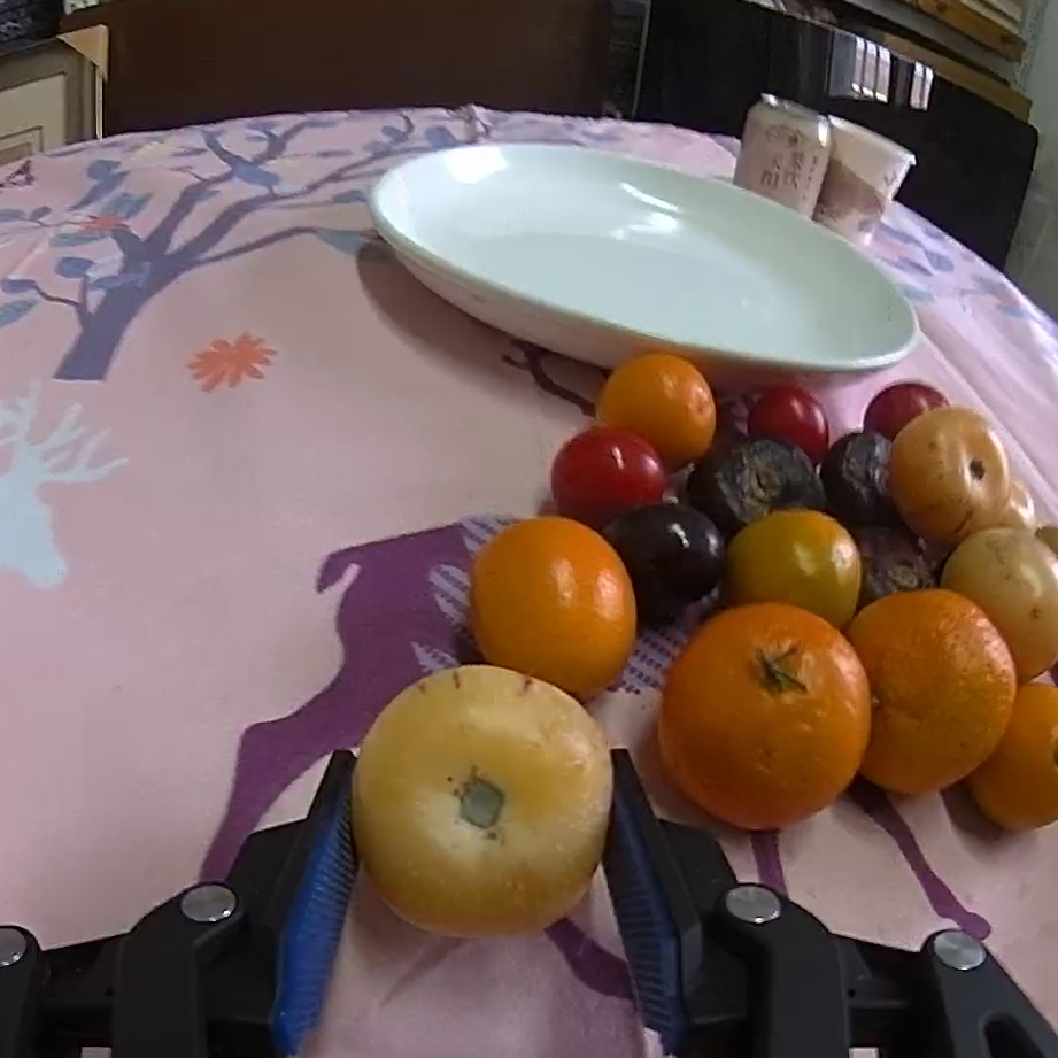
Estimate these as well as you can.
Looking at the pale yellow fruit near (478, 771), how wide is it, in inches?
1.5

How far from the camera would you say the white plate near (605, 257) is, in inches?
12.3

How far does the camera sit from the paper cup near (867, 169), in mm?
382

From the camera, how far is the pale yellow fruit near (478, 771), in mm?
96

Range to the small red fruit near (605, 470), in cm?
17.5

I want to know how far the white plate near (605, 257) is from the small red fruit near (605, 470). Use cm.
19.5

